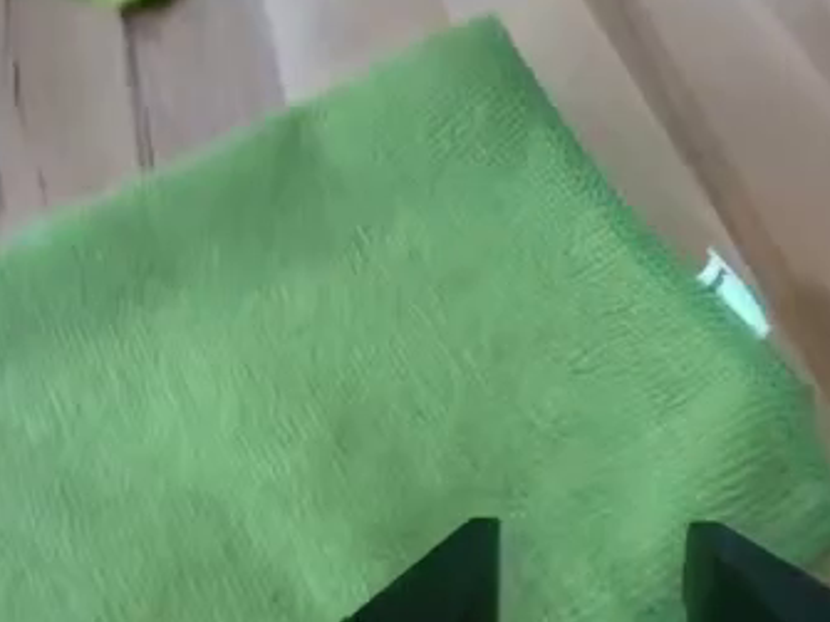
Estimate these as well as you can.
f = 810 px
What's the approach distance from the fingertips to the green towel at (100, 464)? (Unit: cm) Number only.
5.5
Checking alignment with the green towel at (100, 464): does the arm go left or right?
left
